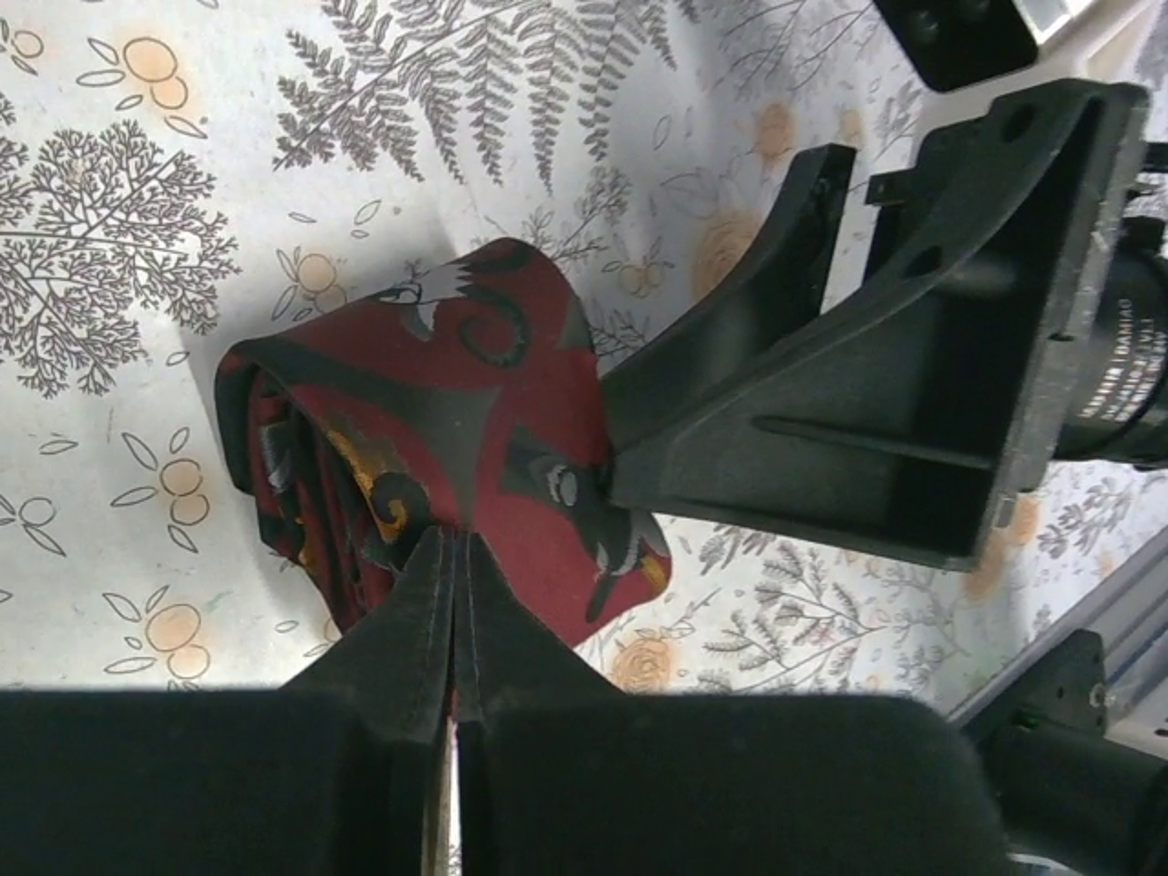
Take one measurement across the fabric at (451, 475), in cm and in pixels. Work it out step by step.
Actual span: about 8.6 cm
Opposite edges: (273, 547), (602, 415)
Apparent span = sqrt((602 - 273)^2 + (547 - 415)^2) = 354 px
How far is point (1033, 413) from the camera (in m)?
0.16
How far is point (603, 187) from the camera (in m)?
0.24
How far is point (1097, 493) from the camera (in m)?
0.44
